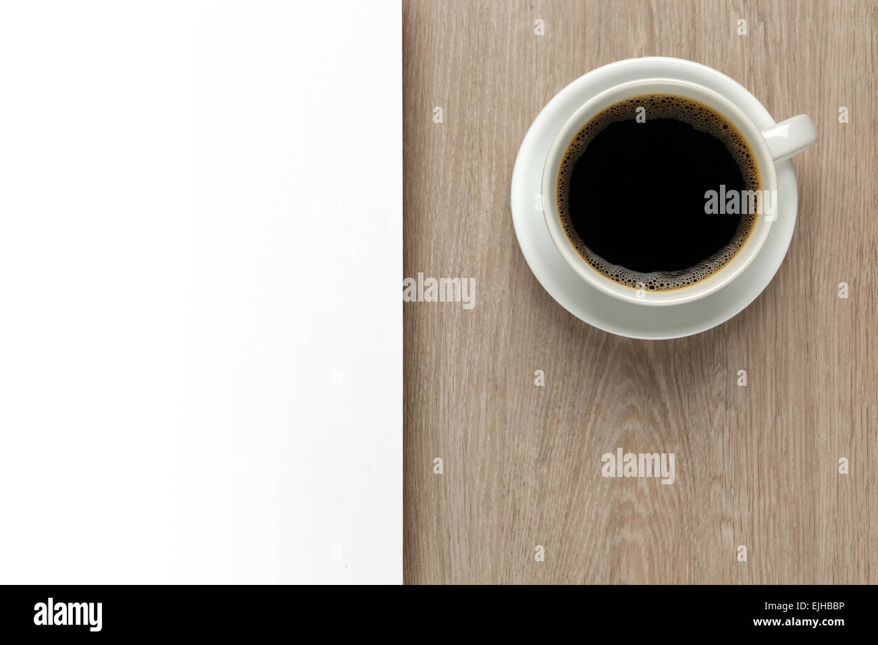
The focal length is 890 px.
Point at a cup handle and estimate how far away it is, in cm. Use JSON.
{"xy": [790, 137], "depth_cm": 43.2}
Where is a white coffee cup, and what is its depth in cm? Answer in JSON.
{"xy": [758, 142], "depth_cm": 42.5}
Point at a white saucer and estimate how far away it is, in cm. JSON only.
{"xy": [580, 289], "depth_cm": 45.7}
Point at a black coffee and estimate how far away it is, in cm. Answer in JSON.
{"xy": [656, 190], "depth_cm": 44.9}
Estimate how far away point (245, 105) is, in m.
0.478
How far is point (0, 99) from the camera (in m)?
0.474
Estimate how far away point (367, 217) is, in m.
0.474
